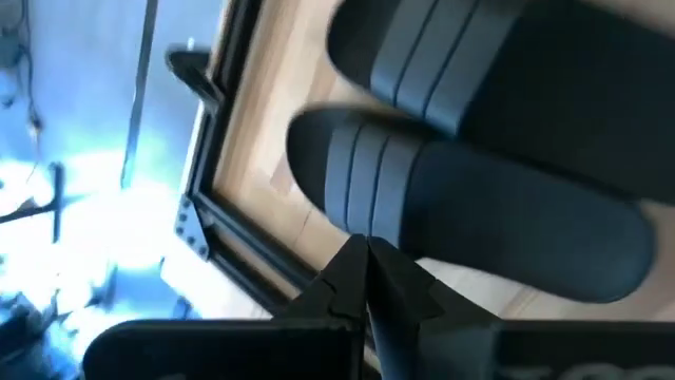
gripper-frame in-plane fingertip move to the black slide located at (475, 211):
right 76 millimeters, down 31 millimeters
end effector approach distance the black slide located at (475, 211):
106 millimeters
